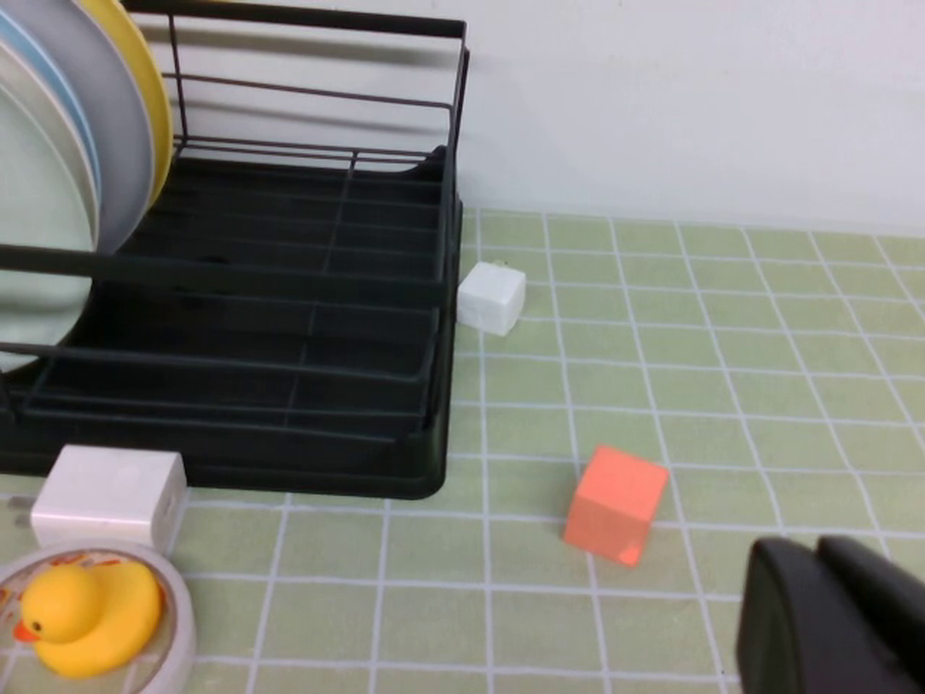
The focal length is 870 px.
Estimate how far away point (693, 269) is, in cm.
60.7
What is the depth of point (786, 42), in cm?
58.8
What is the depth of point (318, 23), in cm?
57.0
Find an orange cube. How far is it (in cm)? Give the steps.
Pixel: (616, 502)
Endpoints: (597, 554), (632, 456)
Span in pixels = sqrt((632 - 597)^2 + (554 - 456)^2) = 104 px
Real span ≈ 5.0 cm
Distance = focal length * real span / span in pixels = 870 * 5.0 / 104 = 41.8 cm
